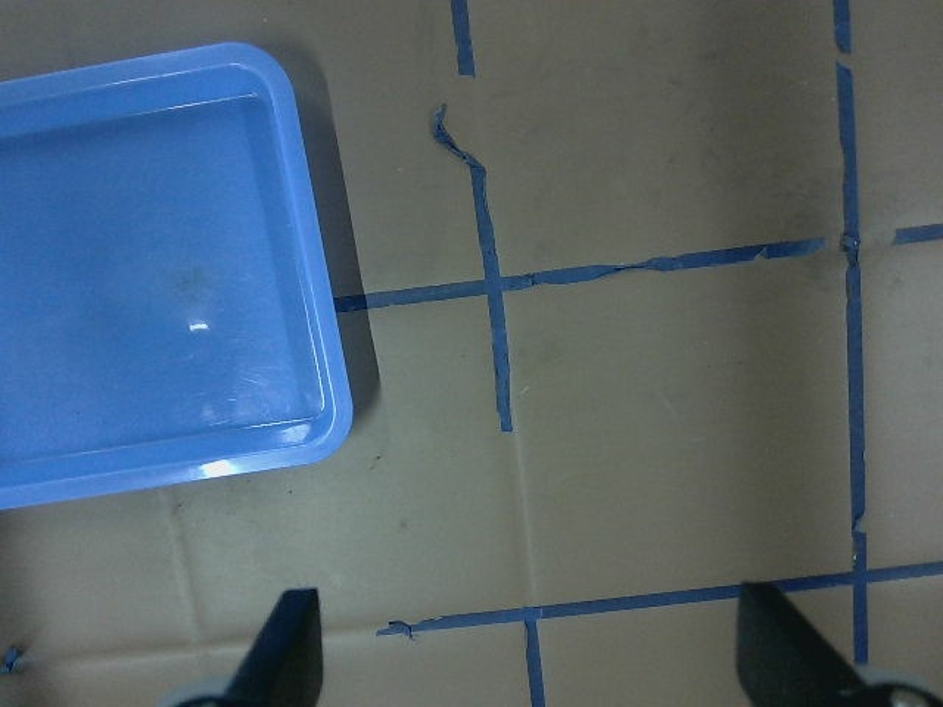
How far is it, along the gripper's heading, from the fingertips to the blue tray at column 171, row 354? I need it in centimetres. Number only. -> 31.2
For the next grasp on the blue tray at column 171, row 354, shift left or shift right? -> left
